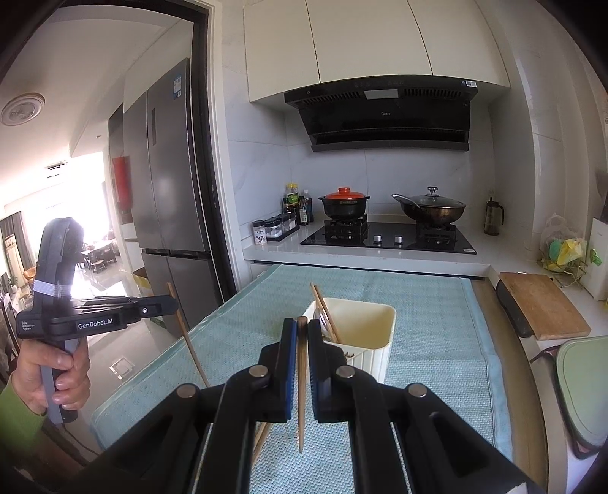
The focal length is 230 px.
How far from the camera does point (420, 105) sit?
81.4 cm

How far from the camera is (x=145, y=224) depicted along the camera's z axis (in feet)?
4.299

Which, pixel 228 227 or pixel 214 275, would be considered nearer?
pixel 228 227

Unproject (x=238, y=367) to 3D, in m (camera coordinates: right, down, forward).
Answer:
(-0.135, 0.228, 0.462)

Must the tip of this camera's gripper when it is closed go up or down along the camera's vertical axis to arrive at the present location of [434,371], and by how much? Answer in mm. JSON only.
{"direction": "down", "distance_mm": 181}

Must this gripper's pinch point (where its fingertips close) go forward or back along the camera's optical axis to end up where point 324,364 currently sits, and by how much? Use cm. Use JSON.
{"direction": "back", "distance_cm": 4.3}

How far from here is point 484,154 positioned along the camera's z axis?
88.7 cm

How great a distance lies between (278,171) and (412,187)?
2.541ft

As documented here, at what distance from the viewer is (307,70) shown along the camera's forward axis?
0.798 meters

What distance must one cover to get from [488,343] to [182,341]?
779 millimetres

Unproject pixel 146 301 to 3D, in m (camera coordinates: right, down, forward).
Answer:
(-0.152, 0.038, 0.192)

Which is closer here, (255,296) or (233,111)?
(255,296)

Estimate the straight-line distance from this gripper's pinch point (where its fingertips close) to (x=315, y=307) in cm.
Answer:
32.3

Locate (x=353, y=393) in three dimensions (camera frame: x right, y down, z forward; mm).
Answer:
(18, 44, 69)

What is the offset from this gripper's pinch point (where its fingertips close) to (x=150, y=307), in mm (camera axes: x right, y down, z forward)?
(-151, 8, 67)

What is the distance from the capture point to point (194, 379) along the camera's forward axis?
0.428 m

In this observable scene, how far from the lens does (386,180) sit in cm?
121.0

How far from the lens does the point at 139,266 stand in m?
2.086

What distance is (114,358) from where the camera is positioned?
1.544 m

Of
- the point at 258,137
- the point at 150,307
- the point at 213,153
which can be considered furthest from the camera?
the point at 258,137

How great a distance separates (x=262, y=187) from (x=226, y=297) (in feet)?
1.943

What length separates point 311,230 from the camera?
48.94 inches

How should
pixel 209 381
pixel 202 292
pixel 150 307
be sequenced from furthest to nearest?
pixel 202 292 → pixel 209 381 → pixel 150 307

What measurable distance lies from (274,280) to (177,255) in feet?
2.426

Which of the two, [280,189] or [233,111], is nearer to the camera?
[233,111]

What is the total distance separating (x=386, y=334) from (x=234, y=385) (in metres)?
0.378

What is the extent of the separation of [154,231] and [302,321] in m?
1.511
